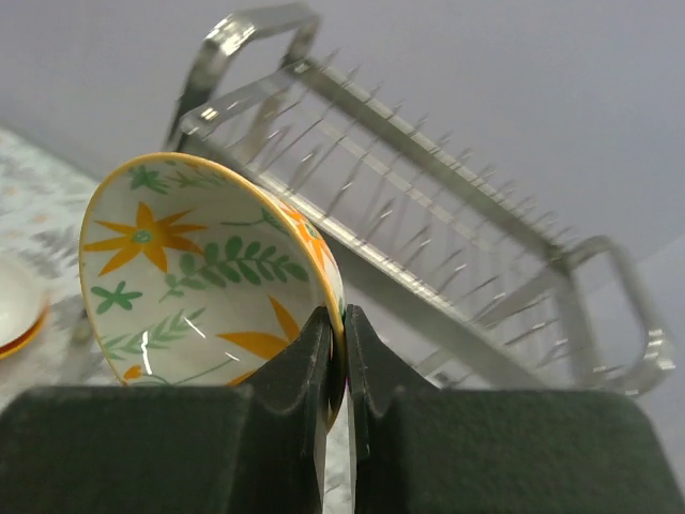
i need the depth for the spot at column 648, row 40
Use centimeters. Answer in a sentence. From where the picture was taken, the spot at column 648, row 40 is about 44.2 cm away.
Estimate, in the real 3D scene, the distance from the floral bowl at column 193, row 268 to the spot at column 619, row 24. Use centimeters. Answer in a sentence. The distance from the floral bowl at column 193, row 268 to the spot at column 619, row 24 is 50.4 cm.
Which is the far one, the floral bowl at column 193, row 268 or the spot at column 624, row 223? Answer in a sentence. In terms of distance to the camera, between the floral bowl at column 193, row 268 and the spot at column 624, row 223 the larger belongs to the spot at column 624, row 223.
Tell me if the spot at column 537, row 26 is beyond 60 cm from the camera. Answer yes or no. no
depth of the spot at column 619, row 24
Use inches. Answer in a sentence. From the lens, the spot at column 619, row 24 is about 17.3 in away.
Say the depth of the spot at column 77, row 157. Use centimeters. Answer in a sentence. The spot at column 77, row 157 has a depth from the camera of 67.0 cm.
